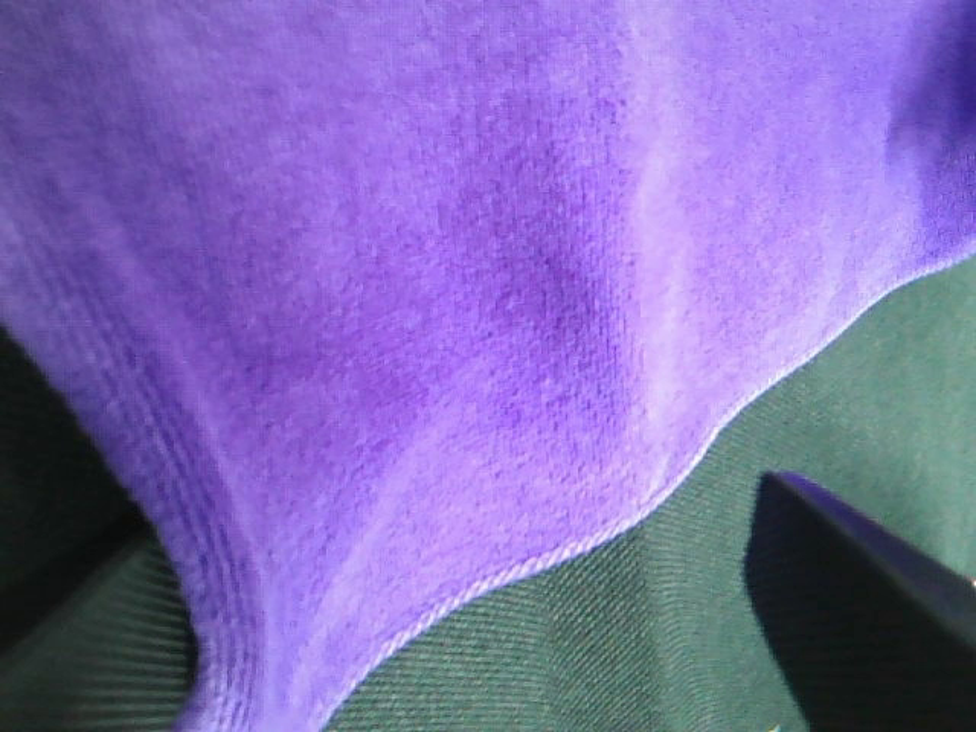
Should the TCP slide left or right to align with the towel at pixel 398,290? Looks like left.
